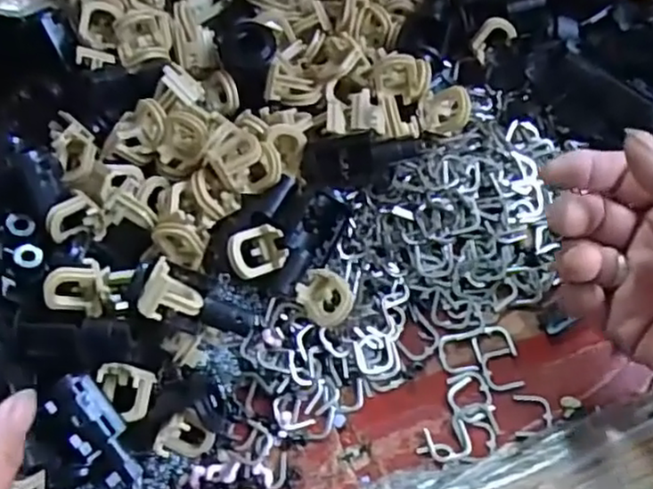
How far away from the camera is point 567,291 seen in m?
0.275

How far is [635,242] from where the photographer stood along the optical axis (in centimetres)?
28.2

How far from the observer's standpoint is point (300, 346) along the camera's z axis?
0.316m

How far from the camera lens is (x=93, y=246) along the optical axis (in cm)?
29.9

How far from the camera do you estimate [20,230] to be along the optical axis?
0.299 metres

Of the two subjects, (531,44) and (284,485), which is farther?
(531,44)

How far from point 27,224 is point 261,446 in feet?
0.483

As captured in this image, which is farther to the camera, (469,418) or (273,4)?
(273,4)

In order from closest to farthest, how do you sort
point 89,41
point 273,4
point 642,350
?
point 642,350 → point 89,41 → point 273,4

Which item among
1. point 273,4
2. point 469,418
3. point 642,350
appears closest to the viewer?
point 642,350

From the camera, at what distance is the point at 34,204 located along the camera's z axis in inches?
11.85

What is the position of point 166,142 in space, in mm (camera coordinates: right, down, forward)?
(-77, -49, 324)

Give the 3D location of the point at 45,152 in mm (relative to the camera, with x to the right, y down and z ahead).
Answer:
(-130, -42, 307)

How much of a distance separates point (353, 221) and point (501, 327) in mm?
88

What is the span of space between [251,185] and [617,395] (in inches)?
7.65

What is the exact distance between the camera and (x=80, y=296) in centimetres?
29.9

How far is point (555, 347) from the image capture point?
1.054 feet

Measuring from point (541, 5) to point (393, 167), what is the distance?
13.6cm

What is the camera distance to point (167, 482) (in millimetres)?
298

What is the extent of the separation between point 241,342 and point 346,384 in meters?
0.053

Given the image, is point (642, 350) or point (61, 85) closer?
point (642, 350)

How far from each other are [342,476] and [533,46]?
0.251 m

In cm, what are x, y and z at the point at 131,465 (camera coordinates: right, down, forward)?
(-8.4, 9.5, 28.7)
